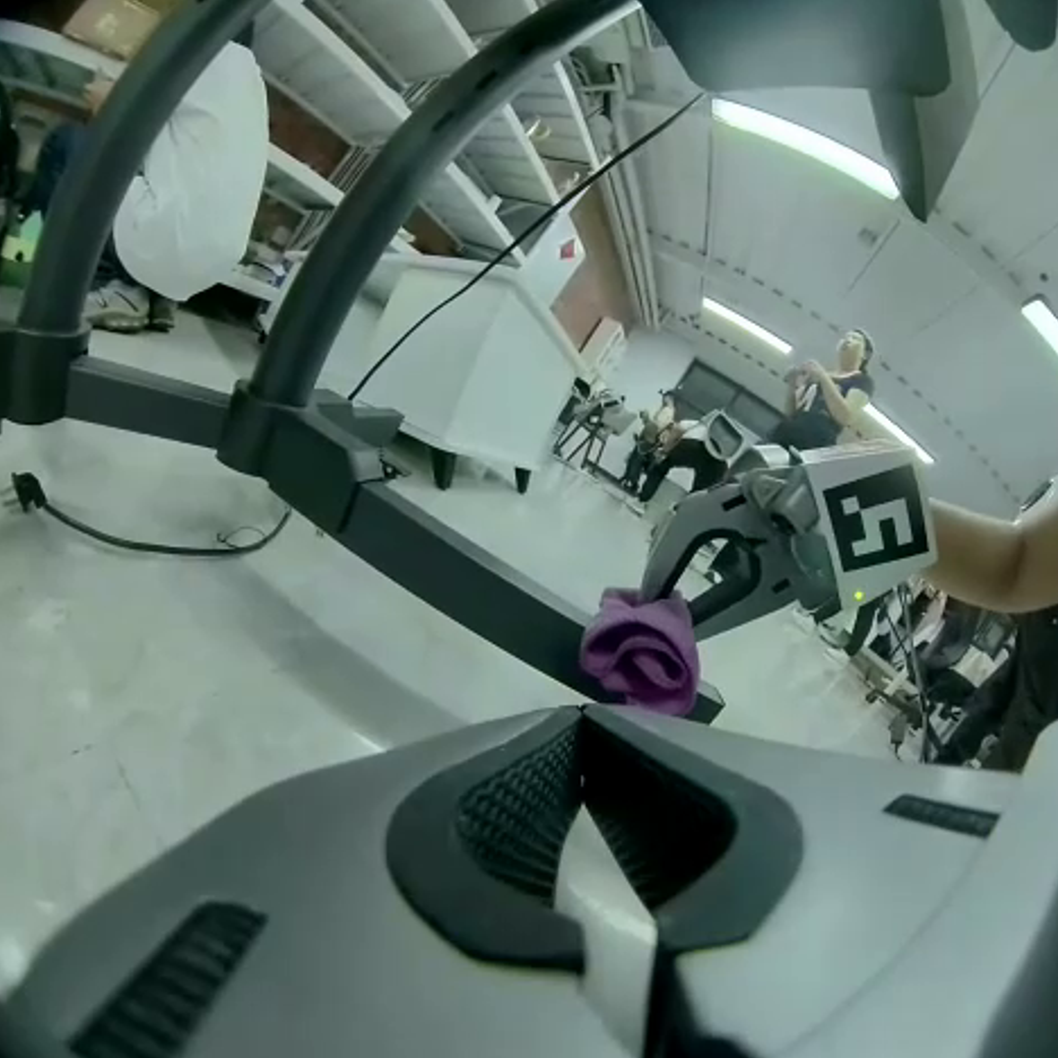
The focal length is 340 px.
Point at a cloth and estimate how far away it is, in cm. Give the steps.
Pixel: (645, 654)
Endpoints: (579, 644), (696, 657)
Span in pixels = sqrt((696 - 579)^2 + (657 - 644)^2) = 118 px
Actual span ≈ 7.2 cm
Distance from the camera = focal length * actual span / span in pixels = 340 * 7.2 / 118 = 20.7 cm
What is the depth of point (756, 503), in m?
0.199
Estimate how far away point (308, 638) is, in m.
0.215
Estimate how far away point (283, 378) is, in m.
0.192
